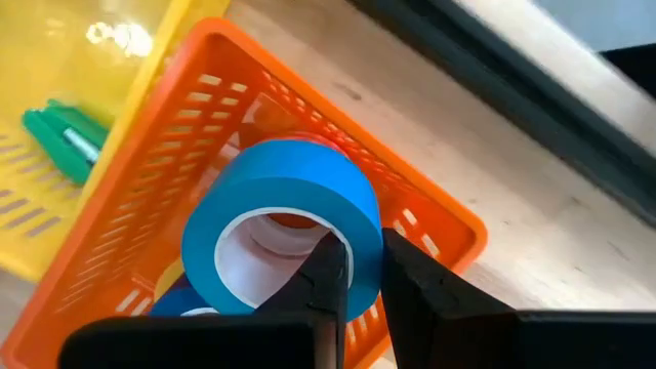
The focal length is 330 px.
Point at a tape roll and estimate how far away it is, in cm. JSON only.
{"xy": [290, 177], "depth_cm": 8.4}
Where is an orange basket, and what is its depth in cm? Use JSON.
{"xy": [229, 100], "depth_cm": 13.3}
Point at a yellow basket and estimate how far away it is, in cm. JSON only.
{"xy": [83, 57], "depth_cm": 14.9}
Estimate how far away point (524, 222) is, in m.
0.167
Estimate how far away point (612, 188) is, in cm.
14.7
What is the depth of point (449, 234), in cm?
11.7
